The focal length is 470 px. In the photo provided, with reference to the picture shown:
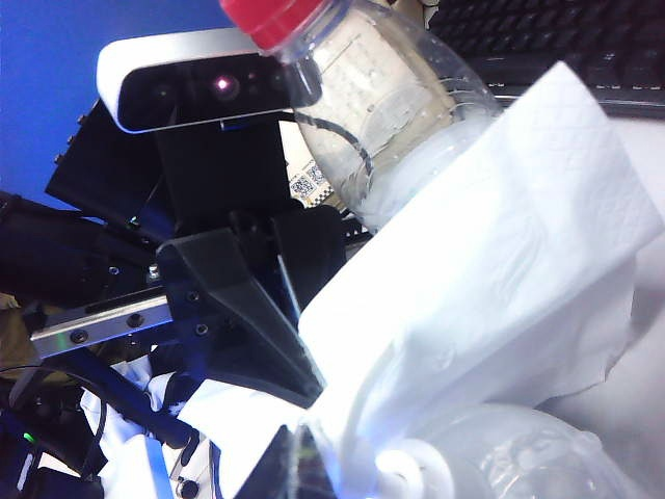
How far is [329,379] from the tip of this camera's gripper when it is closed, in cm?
3.7

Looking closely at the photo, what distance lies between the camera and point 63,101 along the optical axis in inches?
21.52

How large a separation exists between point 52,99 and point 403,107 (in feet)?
1.804

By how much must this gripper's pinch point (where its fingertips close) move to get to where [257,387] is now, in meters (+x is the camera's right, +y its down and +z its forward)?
(-0.020, 0.013, 0.074)

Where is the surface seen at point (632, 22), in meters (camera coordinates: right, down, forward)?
(0.174, -0.134, 0.280)

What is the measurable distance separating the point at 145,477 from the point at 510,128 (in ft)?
1.526

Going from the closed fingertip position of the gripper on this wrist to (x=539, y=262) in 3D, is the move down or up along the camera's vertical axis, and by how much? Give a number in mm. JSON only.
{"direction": "up", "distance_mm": 33}

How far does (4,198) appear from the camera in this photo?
0.914 feet

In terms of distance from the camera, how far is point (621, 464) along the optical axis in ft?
0.673

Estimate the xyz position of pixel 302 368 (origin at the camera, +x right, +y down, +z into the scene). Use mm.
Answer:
(-11, 36, 141)

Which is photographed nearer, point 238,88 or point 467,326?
point 467,326

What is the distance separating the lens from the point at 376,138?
0.140 metres

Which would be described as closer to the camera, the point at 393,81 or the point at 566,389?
the point at 393,81

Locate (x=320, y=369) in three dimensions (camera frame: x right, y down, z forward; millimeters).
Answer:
(-5, 35, 137)

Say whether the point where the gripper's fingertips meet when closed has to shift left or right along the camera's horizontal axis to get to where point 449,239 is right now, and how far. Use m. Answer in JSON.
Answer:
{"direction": "right", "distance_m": 0.037}

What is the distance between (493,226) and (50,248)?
251 millimetres

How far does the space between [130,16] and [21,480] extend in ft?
1.599

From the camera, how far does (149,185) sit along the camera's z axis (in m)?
0.253

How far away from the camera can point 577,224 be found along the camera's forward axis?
0.389ft

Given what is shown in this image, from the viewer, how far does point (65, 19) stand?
20.37 inches

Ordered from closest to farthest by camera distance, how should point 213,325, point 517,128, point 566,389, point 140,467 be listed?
point 517,128 → point 213,325 → point 566,389 → point 140,467

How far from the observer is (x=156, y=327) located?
0.199 meters

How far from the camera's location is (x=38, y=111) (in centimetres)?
54.2

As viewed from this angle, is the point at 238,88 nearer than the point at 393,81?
No

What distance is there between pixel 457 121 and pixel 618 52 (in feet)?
0.676

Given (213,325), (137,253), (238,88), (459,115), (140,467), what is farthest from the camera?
(140,467)

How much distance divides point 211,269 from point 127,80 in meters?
0.069
